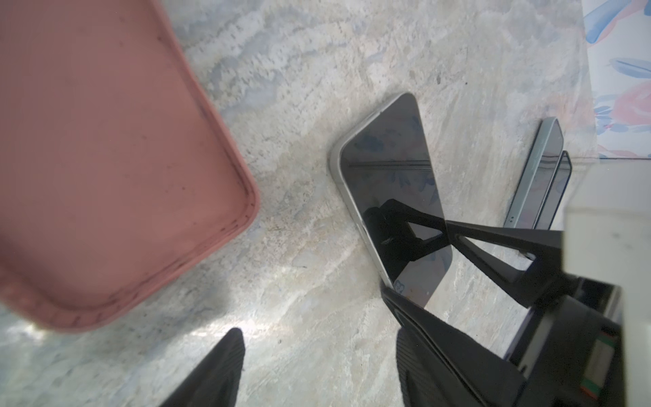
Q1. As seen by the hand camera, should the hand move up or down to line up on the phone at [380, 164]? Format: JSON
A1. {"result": "up"}

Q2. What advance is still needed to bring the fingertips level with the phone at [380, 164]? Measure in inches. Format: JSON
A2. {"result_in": 2.6}

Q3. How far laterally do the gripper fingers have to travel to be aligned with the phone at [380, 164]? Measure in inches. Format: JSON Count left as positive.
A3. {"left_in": -1.5}

